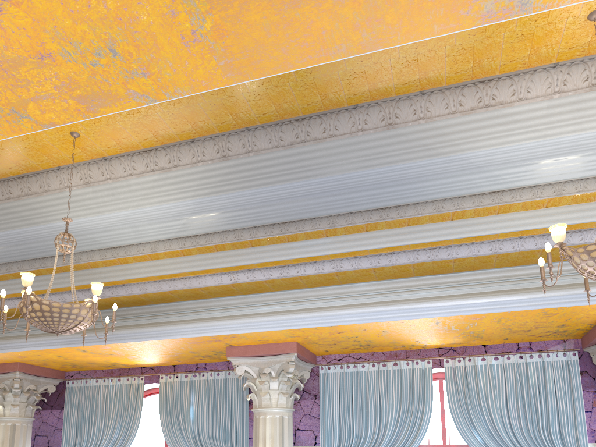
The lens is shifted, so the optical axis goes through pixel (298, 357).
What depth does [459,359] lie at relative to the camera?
7068 mm

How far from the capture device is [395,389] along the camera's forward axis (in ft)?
23.8

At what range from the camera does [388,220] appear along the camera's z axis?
517 cm

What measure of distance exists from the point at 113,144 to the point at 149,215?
82 cm

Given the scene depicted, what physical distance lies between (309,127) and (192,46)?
319 centimetres

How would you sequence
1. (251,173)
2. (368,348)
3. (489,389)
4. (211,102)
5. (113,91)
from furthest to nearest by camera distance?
(368,348), (489,389), (251,173), (211,102), (113,91)

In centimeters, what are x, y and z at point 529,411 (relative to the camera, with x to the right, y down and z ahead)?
(312, 73, 670)

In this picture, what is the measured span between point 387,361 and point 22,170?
5301 mm

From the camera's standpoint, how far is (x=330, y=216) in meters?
5.36

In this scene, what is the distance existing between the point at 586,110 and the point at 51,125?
421 centimetres

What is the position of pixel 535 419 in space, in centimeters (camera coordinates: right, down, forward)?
(319, 83, 668)

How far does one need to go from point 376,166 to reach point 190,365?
4885 mm

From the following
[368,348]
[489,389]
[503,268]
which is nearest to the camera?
[503,268]

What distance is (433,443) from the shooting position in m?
7.56

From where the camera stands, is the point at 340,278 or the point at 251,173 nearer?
the point at 251,173

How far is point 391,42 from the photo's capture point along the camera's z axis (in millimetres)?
1835

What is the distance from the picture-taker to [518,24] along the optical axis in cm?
378

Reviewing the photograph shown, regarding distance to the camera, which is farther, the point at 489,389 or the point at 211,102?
the point at 489,389

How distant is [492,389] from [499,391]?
0.10m

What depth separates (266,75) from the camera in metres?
1.99

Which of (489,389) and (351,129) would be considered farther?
(489,389)

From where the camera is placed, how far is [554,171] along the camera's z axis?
15.4 ft

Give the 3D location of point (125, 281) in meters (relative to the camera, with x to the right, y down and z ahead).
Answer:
(-2.18, -0.96, 6.30)
